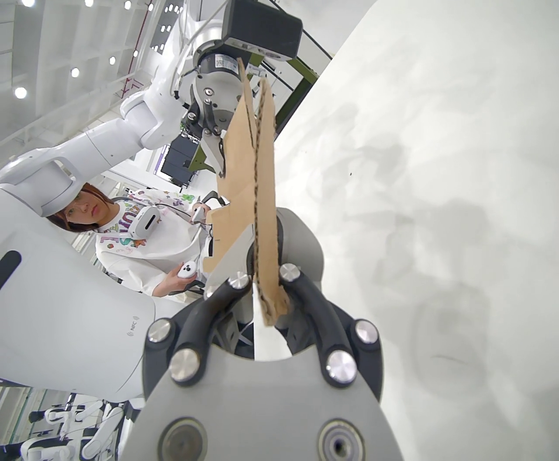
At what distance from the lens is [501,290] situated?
0.141 meters

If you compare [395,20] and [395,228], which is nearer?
[395,228]

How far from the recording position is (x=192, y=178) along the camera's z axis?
14.405 feet

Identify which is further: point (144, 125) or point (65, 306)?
point (144, 125)

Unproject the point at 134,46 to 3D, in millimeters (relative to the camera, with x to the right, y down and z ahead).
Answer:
(-3468, -4184, 4691)

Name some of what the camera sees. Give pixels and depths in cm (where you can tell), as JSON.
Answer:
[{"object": "carton", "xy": [245, 174]}, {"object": "worktop", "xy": [415, 174], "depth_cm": 23.6}]

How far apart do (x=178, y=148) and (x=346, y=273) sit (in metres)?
4.536

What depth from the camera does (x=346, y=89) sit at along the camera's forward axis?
41.7 centimetres

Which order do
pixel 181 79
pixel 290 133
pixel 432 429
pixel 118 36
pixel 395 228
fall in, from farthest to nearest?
pixel 118 36 > pixel 290 133 > pixel 181 79 > pixel 395 228 > pixel 432 429

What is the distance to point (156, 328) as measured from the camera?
0.219 ft

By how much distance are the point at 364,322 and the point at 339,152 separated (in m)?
0.346

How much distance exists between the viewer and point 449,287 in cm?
17.1

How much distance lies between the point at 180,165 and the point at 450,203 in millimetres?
4681

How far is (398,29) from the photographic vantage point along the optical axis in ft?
1.090

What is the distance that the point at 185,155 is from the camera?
412.7 centimetres

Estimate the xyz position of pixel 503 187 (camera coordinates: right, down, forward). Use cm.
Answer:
(19.2, -2.7, 16.2)

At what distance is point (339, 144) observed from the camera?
0.381 m

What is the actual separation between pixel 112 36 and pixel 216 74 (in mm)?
6378
